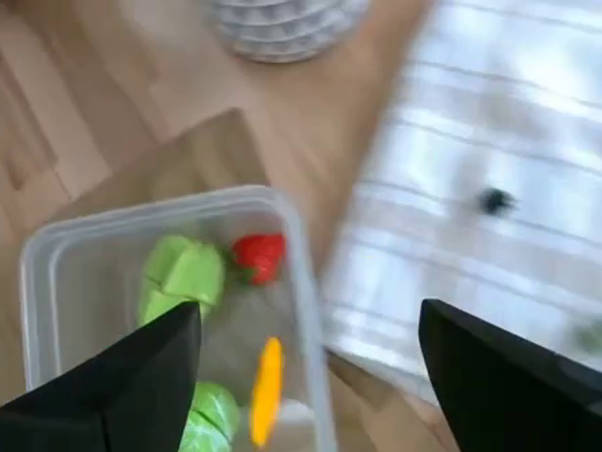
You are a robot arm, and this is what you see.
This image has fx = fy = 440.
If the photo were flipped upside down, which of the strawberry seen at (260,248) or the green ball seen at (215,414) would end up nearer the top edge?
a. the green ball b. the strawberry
a.
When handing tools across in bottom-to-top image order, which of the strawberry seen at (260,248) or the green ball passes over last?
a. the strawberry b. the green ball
a.
